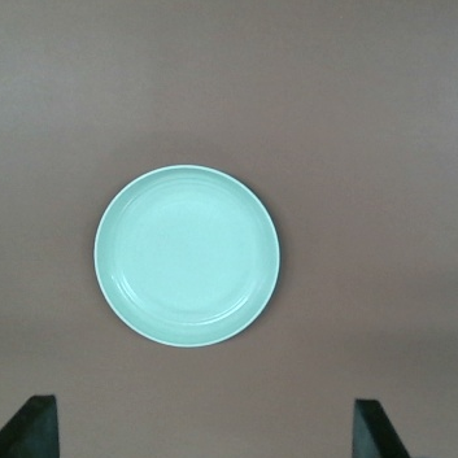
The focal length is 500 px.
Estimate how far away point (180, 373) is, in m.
0.583
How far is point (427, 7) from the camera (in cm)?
51.8
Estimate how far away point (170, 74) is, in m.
0.535
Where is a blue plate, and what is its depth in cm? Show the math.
Location: (186, 254)
Opposite edges: (95, 256), (278, 256)
Apparent size = 278 - 95 = 183 px
True size ≈ 19.8 cm
Distance = focal length × true size / apparent size = 500 × 19.8 / 183 = 54.1 cm
